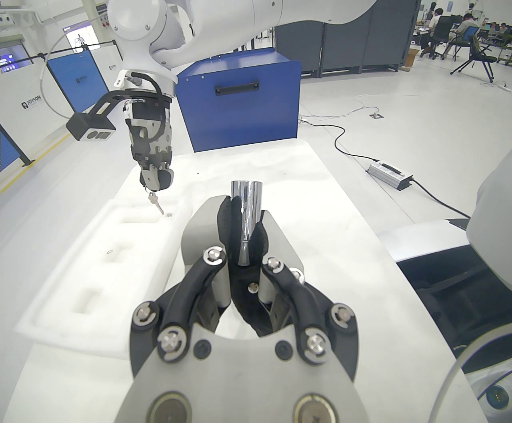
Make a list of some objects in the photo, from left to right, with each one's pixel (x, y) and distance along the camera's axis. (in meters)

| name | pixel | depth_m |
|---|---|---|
| blue panel | [78, 75] | 3.403 |
| white foam tray | [125, 258] | 0.333 |
| blue box | [229, 99] | 0.623 |
| dark gray cabinet | [380, 38] | 3.233 |
| silver power adapter | [399, 180] | 1.244 |
| cardboard box | [413, 52] | 3.785 |

